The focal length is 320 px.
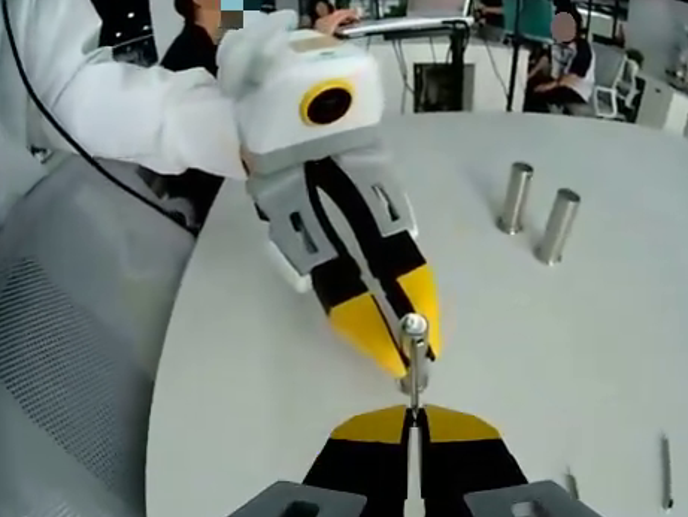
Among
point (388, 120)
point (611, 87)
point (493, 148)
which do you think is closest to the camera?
point (493, 148)

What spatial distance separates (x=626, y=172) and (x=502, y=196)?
0.258 metres

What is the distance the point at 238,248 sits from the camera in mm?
296

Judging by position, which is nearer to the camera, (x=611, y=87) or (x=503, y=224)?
(x=503, y=224)

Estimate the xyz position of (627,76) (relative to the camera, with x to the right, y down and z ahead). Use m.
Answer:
(2.670, -1.882, 1.756)

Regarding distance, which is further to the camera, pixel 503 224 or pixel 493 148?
pixel 493 148

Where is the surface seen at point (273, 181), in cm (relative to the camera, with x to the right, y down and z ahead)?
(-3.9, -4.1, 16.4)

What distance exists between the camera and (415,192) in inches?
12.65

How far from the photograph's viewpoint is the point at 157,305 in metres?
0.259

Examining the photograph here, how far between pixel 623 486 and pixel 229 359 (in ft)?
0.890

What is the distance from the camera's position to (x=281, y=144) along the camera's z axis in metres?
0.144

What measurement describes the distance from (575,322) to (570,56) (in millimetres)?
2296

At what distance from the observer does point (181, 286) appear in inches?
10.67

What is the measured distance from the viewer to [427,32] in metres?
0.506

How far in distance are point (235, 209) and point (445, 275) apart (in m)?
0.245

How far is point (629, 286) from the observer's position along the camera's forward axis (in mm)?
187

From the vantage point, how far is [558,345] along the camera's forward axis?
17.0 centimetres

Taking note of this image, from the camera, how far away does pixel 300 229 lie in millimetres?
160

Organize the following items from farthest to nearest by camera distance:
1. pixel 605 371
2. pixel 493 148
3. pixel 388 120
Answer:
pixel 388 120 → pixel 493 148 → pixel 605 371

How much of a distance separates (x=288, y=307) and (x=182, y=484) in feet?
0.501

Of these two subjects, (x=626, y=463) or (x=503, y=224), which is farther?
(x=503, y=224)

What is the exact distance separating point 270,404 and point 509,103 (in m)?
1.958

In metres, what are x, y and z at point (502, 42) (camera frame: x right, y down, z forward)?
(0.964, -1.452, 1.532)
